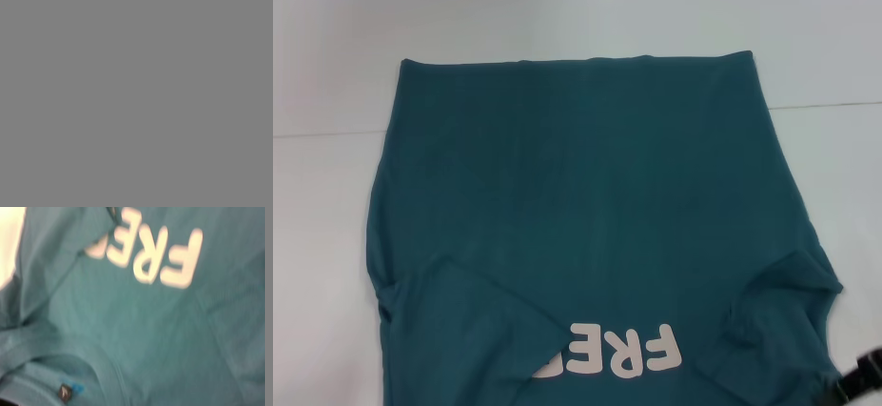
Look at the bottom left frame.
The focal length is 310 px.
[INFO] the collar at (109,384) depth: 337 millimetres.
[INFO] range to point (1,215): 521 millimetres.
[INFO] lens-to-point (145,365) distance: 304 millimetres.
